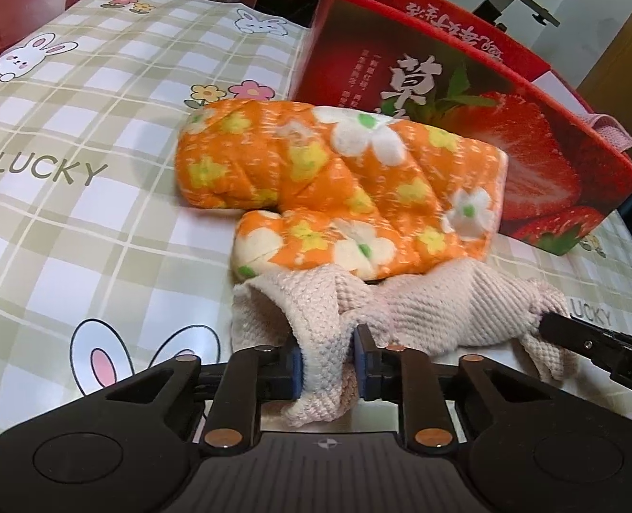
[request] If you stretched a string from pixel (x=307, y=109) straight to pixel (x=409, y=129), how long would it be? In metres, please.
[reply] 0.060 metres
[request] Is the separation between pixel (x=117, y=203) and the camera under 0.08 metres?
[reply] No
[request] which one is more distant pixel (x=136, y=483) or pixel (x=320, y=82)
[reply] Pixel (x=320, y=82)
